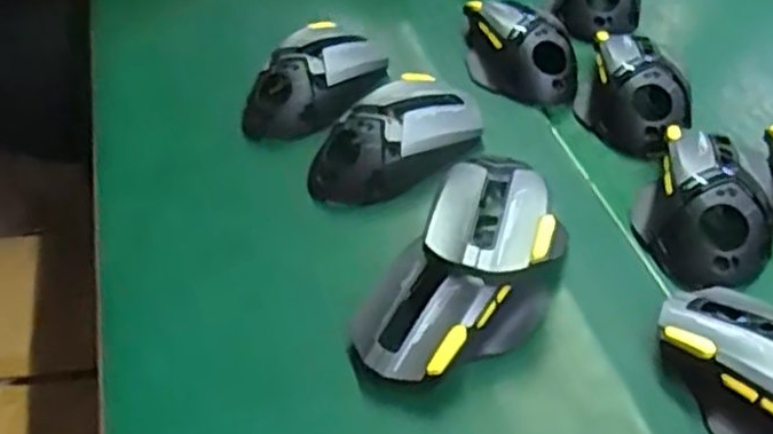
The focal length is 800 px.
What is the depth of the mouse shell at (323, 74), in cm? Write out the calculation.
Edges: (244, 136), (366, 35)
Actual size ≈ 11.2 cm
Apparent size = sqrt((366 - 244)^2 + (136 - 35)^2) = 158 px
Distance = focal length * actual size / apparent size = 800 * 11.2 / 158 = 56.7 cm
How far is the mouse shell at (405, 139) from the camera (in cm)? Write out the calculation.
Edges: (307, 191), (469, 95)
Actual size ≈ 12.0 cm
Apparent size = sqrt((469 - 307)^2 + (191 - 95)^2) = 188 px
Distance = focal length * actual size / apparent size = 800 * 12.0 / 188 = 51.1 cm
